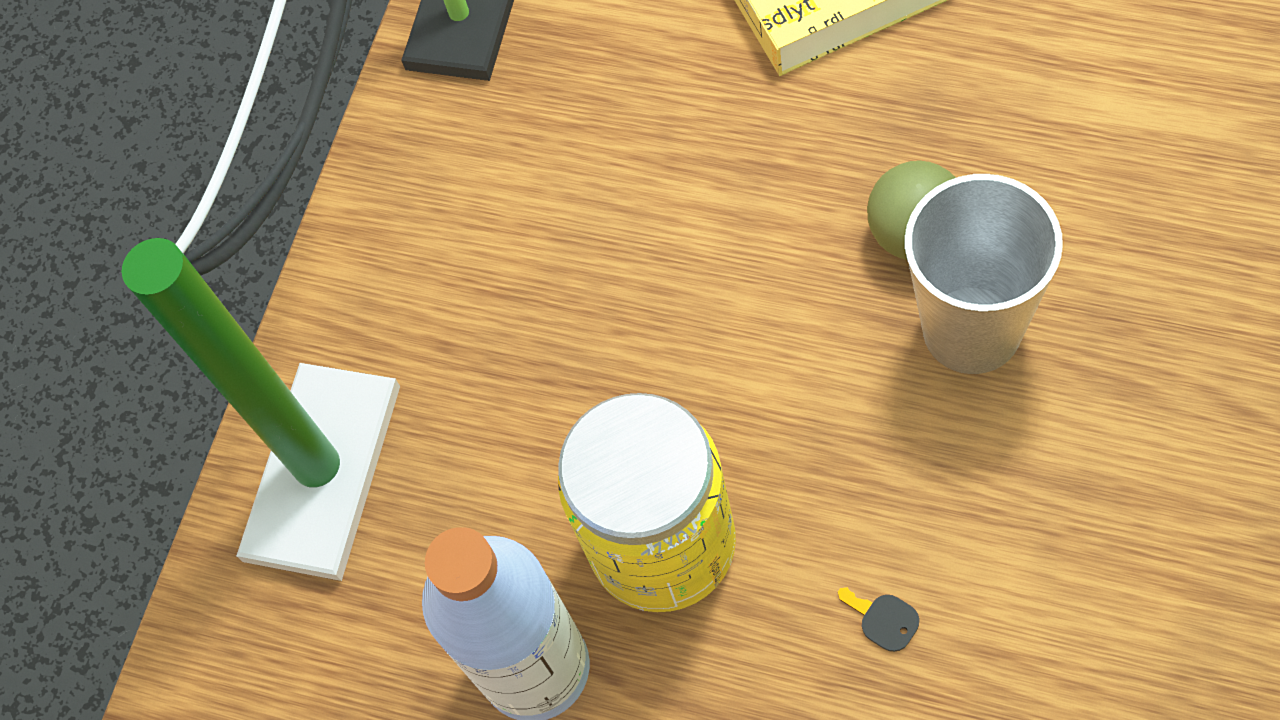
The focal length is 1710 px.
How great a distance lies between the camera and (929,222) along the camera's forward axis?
903 millimetres

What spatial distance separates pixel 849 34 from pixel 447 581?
47.5 centimetres

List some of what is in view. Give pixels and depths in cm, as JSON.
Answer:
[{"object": "jar", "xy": [647, 501], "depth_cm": 81.9}, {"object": "key", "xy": [884, 619], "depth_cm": 90.4}]

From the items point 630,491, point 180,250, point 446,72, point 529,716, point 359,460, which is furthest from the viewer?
point 446,72

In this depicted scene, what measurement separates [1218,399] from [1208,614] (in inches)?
4.79

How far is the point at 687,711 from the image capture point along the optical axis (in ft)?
2.953

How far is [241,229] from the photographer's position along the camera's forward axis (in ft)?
2.711

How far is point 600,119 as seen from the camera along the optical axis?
105.7 centimetres

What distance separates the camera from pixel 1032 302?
870 mm

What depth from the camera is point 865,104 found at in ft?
3.407

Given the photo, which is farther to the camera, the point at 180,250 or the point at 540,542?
the point at 540,542

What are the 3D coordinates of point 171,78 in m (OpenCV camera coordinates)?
(-0.616, -0.370, 2.255)

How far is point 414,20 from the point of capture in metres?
1.089

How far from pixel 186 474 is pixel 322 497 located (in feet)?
3.659

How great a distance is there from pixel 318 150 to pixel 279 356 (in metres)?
1.209

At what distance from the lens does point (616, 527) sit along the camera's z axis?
81.5 centimetres

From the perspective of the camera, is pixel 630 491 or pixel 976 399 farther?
pixel 976 399

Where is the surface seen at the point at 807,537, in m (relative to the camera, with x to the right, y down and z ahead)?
(0.091, 0.096, 0.931)
